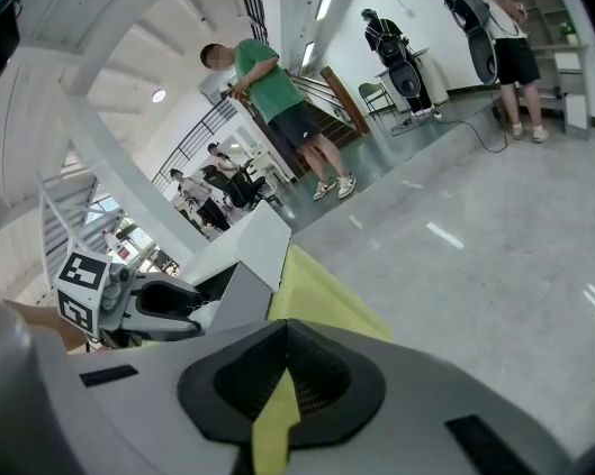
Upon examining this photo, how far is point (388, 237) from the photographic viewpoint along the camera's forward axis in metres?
1.081

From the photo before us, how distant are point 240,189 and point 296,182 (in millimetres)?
988

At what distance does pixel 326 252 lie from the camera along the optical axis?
1.342m

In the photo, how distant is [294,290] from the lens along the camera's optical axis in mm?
215

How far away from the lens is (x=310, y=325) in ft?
0.325

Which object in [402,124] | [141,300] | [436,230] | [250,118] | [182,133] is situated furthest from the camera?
[182,133]

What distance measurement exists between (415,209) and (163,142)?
323.43 inches

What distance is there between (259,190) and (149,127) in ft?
22.219

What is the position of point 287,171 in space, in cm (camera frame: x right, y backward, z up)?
(-17.0, -286.5, 116.3)

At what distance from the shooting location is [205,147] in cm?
555.9

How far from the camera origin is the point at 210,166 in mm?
2330

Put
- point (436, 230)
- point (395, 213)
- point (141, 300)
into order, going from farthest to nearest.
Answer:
1. point (395, 213)
2. point (436, 230)
3. point (141, 300)

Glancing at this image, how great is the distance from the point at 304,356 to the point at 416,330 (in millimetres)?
809

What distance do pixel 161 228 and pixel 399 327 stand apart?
160.7cm

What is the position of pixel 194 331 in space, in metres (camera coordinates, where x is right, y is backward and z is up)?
(-0.129, -0.178, -0.120)

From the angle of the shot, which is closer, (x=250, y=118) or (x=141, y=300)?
(x=141, y=300)

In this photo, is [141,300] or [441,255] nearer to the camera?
[141,300]

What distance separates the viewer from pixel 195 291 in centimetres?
22.4

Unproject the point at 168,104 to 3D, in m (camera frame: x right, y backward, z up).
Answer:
(-4.922, -4.514, 5.167)

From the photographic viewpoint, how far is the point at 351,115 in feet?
7.830

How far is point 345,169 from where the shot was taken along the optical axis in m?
1.299

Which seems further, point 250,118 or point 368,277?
point 250,118

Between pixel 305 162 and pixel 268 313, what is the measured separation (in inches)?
119.80
